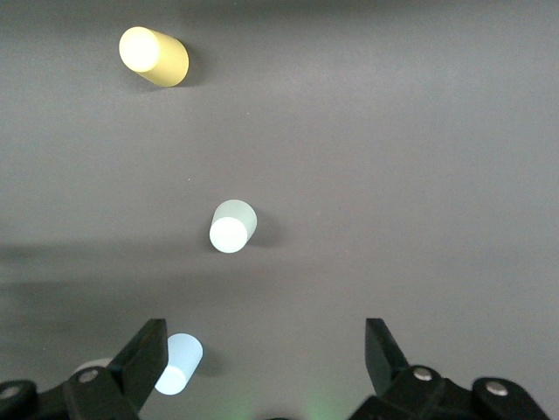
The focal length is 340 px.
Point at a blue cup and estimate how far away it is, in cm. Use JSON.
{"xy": [179, 362], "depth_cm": 57.6}
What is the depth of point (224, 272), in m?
0.612
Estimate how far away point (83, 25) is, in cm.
51.9
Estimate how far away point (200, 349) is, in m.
0.641
